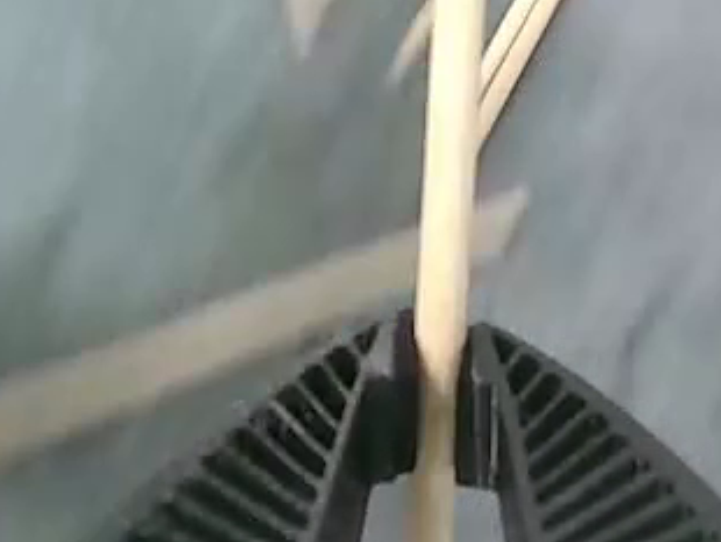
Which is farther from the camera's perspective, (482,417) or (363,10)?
(363,10)

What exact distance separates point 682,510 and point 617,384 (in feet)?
0.537

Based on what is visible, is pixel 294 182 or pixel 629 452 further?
pixel 294 182

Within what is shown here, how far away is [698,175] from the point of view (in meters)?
0.278

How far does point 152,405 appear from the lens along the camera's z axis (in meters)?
0.257

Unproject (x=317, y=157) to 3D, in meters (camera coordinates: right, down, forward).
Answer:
(-0.011, -0.030, 0.280)

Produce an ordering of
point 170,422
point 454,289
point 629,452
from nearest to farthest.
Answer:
point 629,452
point 454,289
point 170,422

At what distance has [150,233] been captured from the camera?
27.4 cm

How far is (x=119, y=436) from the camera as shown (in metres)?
0.255

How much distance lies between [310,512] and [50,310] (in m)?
0.181

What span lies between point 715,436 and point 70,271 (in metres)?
0.163

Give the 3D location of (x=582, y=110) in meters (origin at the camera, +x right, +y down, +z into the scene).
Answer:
(0.061, -0.044, 0.283)

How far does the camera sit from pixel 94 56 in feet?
0.952

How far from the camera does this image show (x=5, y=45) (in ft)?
0.957

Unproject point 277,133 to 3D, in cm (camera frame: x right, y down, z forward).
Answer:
(-2.2, -3.6, 28.2)

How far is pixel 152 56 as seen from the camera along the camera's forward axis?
11.40 inches

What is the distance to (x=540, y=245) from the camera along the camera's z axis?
270 mm

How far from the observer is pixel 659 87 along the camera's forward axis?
0.285m

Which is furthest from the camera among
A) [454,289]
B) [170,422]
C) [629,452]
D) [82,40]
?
[82,40]

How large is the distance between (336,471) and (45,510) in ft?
0.528

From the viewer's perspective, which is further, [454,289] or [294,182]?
[294,182]

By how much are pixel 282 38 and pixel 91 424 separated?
11.1 cm

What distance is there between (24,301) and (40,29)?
0.076 m
